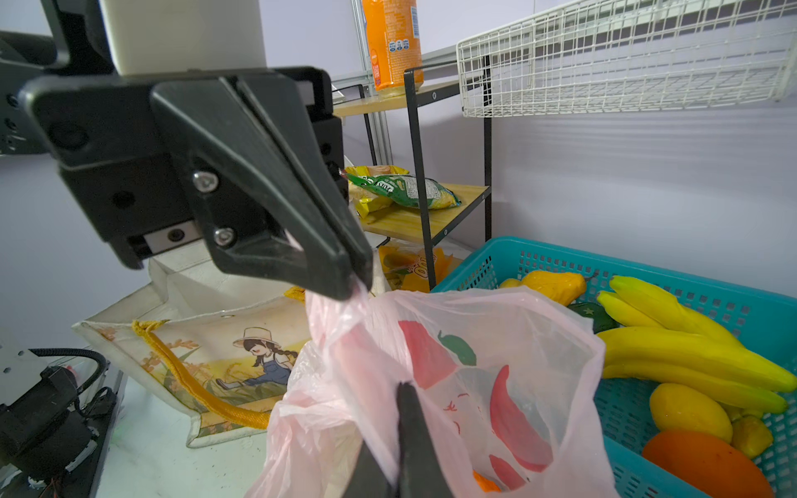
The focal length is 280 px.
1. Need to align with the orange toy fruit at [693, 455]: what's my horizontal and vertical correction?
Right 0.246 metres, down 0.161 metres
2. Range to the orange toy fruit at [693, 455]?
0.228 metres
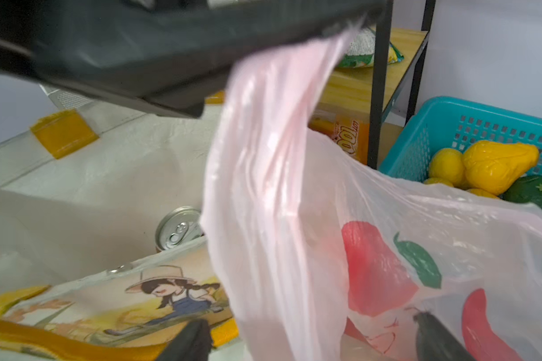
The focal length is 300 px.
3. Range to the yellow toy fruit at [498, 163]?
0.373 metres
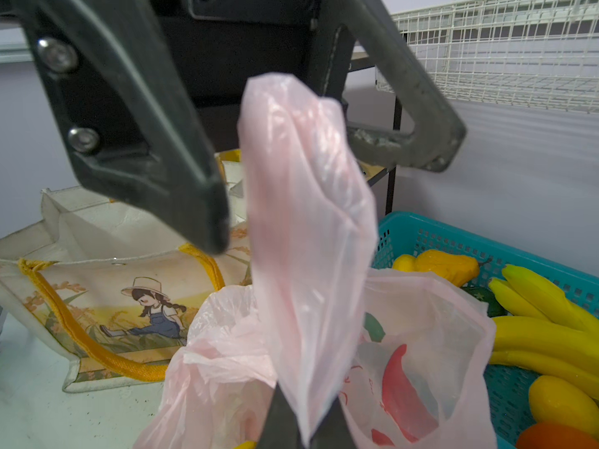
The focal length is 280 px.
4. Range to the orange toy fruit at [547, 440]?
0.245 metres
